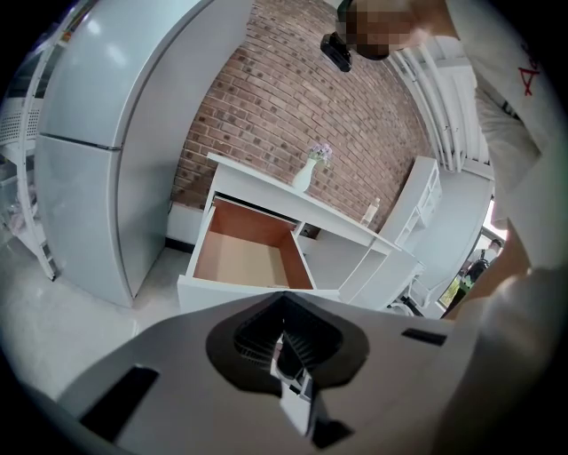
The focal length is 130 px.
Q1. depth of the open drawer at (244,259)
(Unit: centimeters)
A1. About 41.9 centimetres.

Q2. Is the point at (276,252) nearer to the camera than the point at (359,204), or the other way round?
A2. The point at (276,252).

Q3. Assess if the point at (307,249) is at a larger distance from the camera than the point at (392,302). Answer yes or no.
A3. No.

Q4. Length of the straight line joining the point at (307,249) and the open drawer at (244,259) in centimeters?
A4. About 78.8 centimetres.

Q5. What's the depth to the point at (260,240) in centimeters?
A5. About 50.1 centimetres.

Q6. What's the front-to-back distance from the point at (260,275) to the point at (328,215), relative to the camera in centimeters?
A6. About 10.5 centimetres.

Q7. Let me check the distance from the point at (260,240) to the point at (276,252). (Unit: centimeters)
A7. About 7.9 centimetres.

